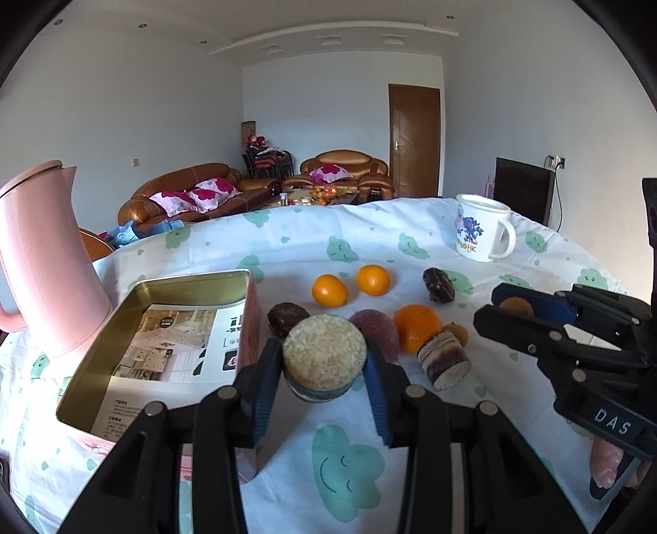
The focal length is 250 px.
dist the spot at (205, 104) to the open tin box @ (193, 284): 3.984 meters.
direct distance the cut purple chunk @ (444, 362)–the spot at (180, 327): 0.257 meters.
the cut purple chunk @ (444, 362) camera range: 0.159 meters.
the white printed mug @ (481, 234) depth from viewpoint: 0.335 meters.
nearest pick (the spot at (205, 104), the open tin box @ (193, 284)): The open tin box @ (193, 284).
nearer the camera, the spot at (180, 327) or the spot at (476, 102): The spot at (180, 327).
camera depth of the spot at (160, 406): 0.063 meters.
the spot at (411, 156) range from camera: 3.692 meters.
